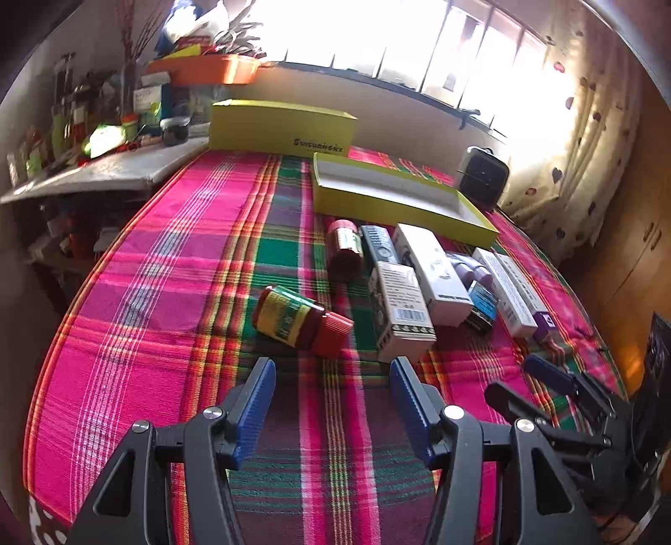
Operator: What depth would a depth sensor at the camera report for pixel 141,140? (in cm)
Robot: About 38.1 cm
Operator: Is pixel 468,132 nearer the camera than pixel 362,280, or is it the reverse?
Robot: Pixel 362,280
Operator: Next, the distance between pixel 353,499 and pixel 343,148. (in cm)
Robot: About 50.6 cm
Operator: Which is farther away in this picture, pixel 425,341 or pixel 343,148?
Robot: Pixel 343,148
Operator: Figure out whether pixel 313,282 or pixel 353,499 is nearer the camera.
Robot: Pixel 353,499
